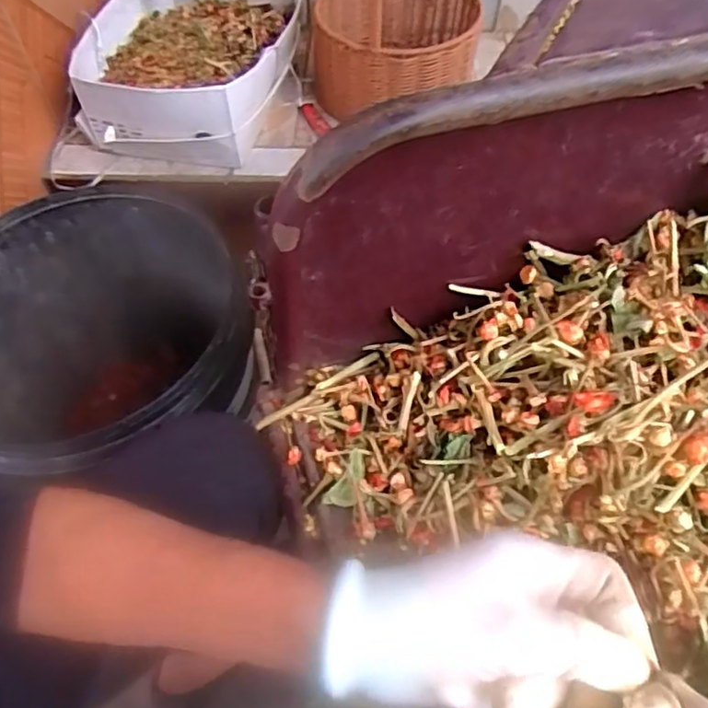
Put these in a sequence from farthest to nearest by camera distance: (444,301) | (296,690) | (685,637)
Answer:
(296,690), (444,301), (685,637)

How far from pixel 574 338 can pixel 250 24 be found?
0.662m

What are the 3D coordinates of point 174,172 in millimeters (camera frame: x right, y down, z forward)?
(-231, -234, 775)

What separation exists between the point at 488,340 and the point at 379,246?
9.3cm

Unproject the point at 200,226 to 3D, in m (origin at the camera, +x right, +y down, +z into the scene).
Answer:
(-0.171, -0.142, 0.671)

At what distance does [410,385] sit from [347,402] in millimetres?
45

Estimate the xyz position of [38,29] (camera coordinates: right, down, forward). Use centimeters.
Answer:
(-38.6, -39.8, 72.6)

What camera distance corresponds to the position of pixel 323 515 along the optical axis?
39.5 cm

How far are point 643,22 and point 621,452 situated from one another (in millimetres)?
228

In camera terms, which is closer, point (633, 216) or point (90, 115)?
point (633, 216)

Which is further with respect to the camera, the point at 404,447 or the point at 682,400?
the point at 404,447

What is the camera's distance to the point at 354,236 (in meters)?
0.341

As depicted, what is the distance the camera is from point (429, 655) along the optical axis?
25.5cm

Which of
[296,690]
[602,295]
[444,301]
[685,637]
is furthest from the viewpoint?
[296,690]

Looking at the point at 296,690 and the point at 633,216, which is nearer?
the point at 633,216

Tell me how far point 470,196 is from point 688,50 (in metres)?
0.123

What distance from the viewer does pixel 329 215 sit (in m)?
0.321

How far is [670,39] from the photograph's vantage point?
296mm

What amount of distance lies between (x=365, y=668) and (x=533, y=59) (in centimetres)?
28.8

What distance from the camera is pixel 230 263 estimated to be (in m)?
0.694

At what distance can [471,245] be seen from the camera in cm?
38.0

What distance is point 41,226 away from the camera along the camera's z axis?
0.646 metres

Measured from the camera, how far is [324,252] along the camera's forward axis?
34.4cm
